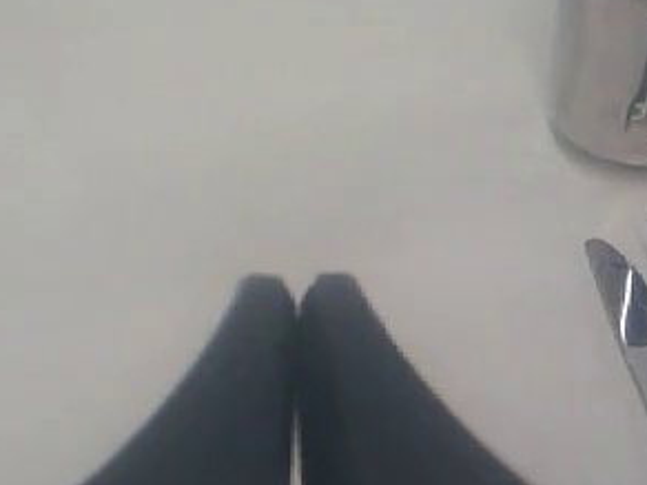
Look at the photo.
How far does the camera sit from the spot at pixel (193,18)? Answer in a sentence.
The spot at pixel (193,18) sits 53.8 centimetres from the camera.
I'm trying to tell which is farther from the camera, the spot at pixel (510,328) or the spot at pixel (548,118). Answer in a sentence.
Of the spot at pixel (510,328) and the spot at pixel (548,118), the camera is farther from the spot at pixel (548,118).
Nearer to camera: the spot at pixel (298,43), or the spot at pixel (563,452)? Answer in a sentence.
Between the spot at pixel (563,452) and the spot at pixel (298,43), the nearer to the camera turns out to be the spot at pixel (563,452).
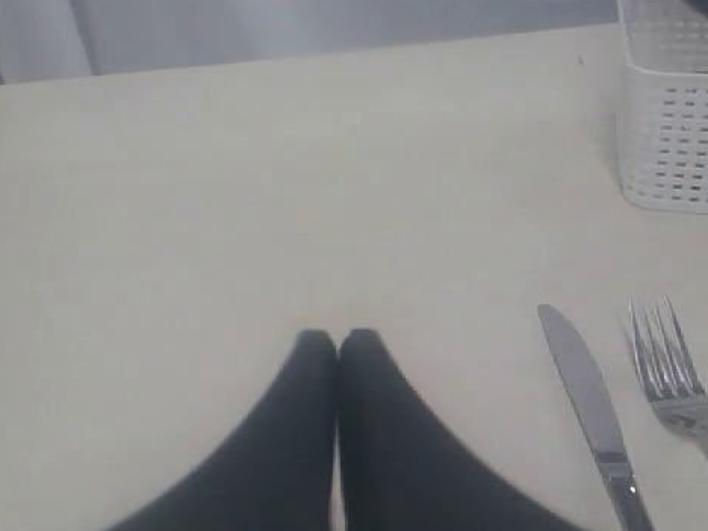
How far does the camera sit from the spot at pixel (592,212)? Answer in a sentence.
The spot at pixel (592,212) sits 45.0 centimetres from the camera.
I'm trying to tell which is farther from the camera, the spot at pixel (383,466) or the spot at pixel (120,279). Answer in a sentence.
Of the spot at pixel (383,466) and the spot at pixel (120,279), the camera is farther from the spot at pixel (120,279).
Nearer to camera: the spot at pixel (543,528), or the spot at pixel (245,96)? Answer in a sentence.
Between the spot at pixel (245,96) and the spot at pixel (543,528), the nearer to the camera turns out to be the spot at pixel (543,528).
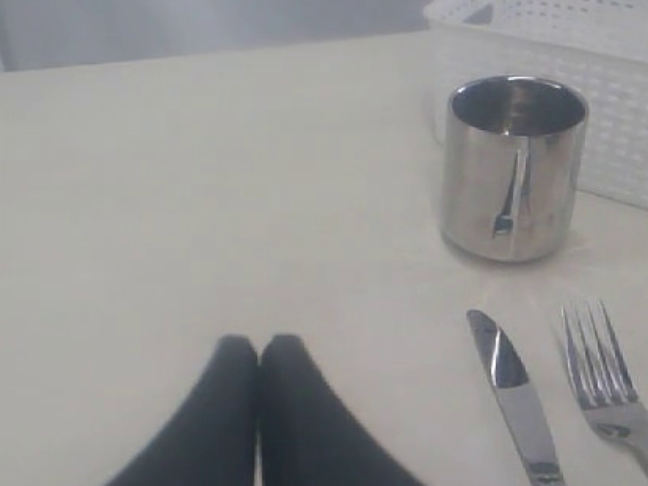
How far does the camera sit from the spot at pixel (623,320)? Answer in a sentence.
The spot at pixel (623,320) sits 39.5 centimetres from the camera.
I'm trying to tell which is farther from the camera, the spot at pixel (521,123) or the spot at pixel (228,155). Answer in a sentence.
Of the spot at pixel (521,123) and the spot at pixel (228,155), the camera is farther from the spot at pixel (228,155).
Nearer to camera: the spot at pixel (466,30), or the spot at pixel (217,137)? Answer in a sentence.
Between the spot at pixel (217,137) and the spot at pixel (466,30), the nearer to the camera turns out to be the spot at pixel (466,30).
